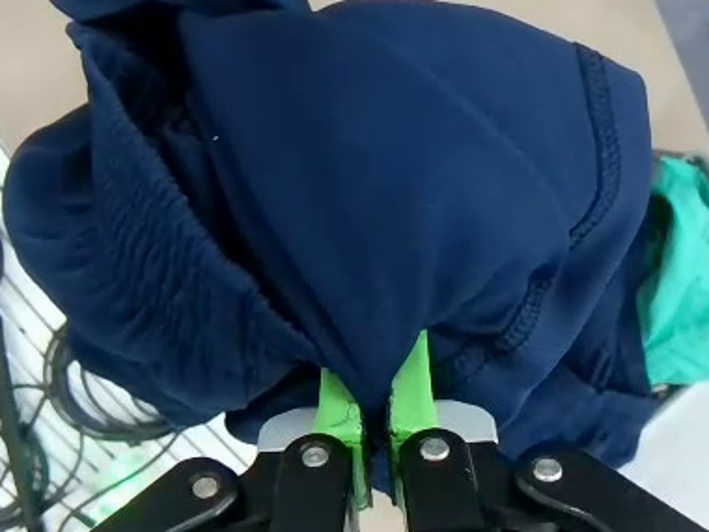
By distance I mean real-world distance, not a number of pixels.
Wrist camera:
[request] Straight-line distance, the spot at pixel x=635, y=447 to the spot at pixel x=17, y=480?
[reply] 26.8 inches
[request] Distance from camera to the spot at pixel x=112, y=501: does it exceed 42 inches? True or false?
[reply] False
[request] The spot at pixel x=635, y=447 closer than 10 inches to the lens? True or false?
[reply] False
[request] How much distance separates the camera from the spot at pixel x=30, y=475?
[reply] 28.7 inches
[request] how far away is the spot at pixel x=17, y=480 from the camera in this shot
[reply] 28.2 inches
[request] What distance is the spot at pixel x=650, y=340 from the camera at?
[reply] 21.5 inches
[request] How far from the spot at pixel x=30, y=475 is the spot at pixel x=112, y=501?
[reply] 4.1 inches
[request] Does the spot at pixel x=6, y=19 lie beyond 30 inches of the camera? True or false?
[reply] False
